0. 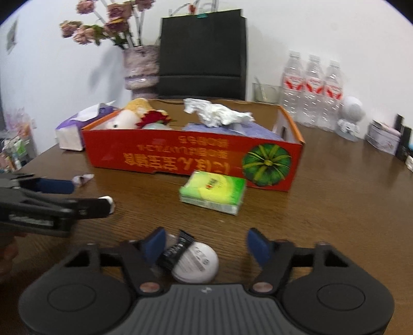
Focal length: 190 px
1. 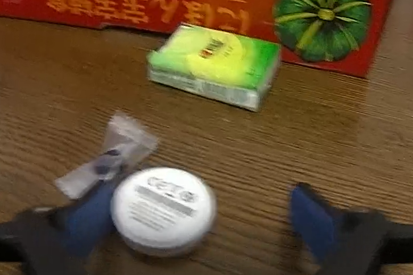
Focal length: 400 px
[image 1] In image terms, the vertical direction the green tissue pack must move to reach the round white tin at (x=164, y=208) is down.
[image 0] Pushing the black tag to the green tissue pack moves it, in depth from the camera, farther
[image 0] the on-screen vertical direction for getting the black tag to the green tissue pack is up
